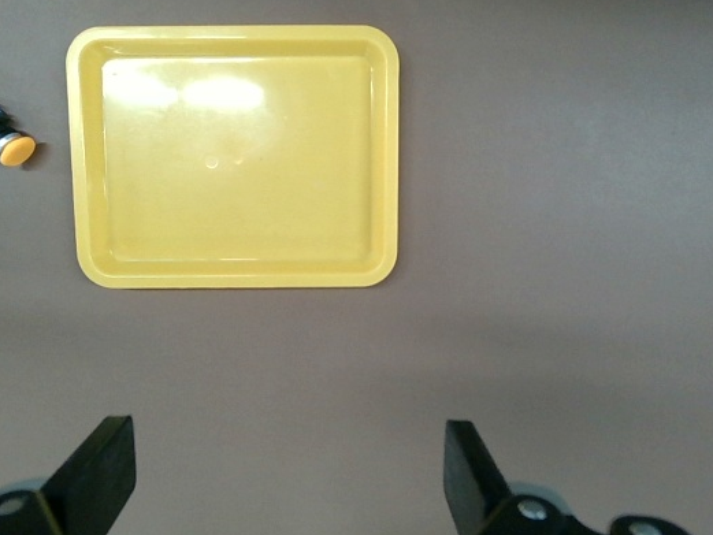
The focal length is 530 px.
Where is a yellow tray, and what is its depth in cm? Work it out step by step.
Position in the image: (236, 148)
Opposite edges: (73, 156), (397, 156)
Size in pixels = 397 - 73 = 324 px
Actual size ≈ 33.3 cm
Depth = focal length · actual size / size in pixels = 530 · 33.3 / 324 = 54.5 cm
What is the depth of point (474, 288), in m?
0.580
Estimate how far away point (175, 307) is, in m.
0.579
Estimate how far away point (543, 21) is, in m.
0.553
